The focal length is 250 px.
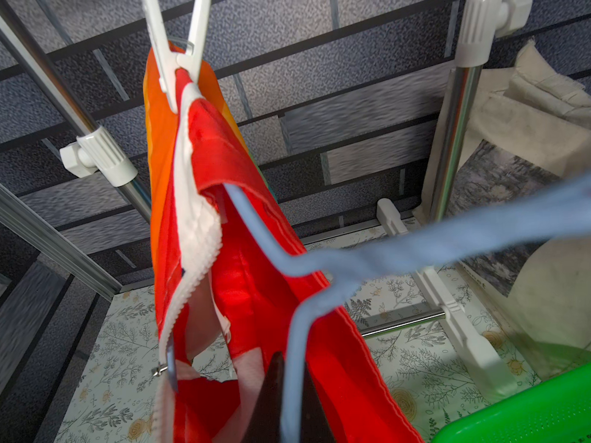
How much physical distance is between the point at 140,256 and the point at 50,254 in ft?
0.572

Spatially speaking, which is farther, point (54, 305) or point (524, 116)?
point (54, 305)

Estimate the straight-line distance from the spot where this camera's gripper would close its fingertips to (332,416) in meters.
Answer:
0.036

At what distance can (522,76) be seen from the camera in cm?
39.2

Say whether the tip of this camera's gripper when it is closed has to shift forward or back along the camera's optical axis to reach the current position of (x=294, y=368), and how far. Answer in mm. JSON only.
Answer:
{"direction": "back", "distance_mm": 23}

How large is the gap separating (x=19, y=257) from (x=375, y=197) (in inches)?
30.55

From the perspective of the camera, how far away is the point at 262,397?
0.071 m

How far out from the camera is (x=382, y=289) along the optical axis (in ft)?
1.652

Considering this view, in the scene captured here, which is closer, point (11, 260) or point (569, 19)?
point (569, 19)

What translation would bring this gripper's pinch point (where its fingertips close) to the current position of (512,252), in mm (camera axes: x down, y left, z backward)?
(-11, -298, -258)

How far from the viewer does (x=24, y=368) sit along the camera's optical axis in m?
0.448

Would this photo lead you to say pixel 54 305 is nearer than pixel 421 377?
No

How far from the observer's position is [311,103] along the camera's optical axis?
0.452m

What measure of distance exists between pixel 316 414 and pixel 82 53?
508 mm

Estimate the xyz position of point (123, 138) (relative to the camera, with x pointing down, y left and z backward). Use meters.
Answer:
(-0.139, 0.310, -0.433)

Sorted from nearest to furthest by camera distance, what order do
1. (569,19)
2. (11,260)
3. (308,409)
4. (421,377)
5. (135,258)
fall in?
(308,409) → (421,377) → (569,19) → (11,260) → (135,258)

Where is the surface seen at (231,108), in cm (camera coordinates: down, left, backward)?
(-18.6, 11.4, -43.2)

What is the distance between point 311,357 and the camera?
11.3 centimetres

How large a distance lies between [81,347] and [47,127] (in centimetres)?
45.5

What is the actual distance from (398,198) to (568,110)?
12.30 inches

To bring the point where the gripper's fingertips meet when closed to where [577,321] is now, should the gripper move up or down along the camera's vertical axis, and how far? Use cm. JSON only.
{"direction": "down", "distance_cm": 6.1}

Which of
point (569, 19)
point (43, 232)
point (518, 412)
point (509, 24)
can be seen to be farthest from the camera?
point (43, 232)

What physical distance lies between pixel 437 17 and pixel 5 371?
0.922 m

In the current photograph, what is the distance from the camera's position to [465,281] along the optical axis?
484 millimetres

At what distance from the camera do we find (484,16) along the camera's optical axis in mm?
217

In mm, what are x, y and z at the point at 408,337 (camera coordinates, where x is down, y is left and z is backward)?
(186, -193, -438)

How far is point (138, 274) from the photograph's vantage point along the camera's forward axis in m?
0.651
